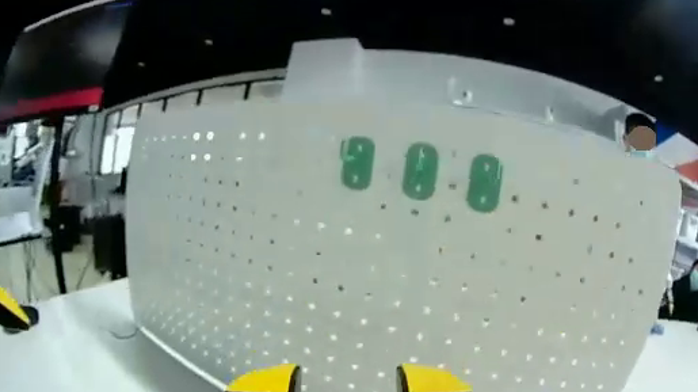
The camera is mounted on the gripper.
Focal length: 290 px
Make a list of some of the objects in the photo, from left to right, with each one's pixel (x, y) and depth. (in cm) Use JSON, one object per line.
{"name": "green plastic holder", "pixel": [357, 153], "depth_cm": 23.2}
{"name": "green plastic holder", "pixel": [422, 160], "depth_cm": 21.4}
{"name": "green plastic holder", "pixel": [485, 178], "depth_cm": 19.8}

